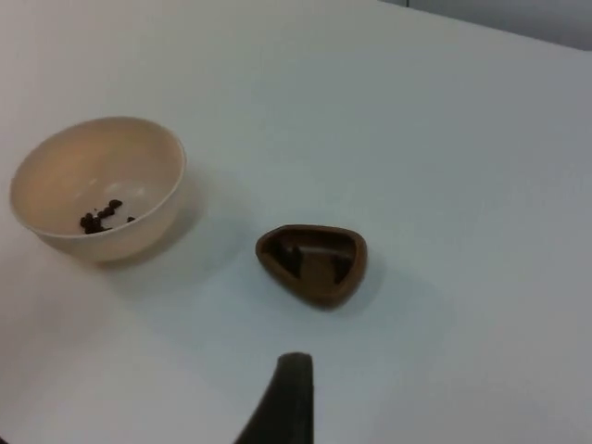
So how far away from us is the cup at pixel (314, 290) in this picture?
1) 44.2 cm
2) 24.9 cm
1)
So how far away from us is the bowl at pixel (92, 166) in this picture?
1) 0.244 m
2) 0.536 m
2)
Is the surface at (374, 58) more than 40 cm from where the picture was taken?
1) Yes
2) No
1)
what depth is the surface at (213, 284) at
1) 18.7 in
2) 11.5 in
1)
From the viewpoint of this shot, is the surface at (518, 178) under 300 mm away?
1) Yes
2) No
2)
